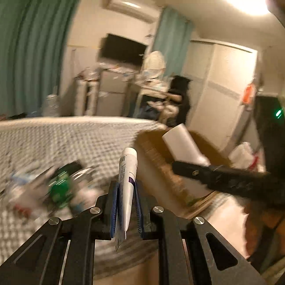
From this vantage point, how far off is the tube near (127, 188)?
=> Roughly 0.12 meters.
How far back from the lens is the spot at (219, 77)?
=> Roughly 1.86 meters.
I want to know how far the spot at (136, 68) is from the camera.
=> Roughly 2.07 meters.
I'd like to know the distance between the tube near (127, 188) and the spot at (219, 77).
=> Roughly 2.50 meters.
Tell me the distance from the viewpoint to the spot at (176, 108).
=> Roughly 1.72 meters.
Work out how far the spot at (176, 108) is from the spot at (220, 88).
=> Roughly 1.02 meters.
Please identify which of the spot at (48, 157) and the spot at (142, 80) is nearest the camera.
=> The spot at (48, 157).
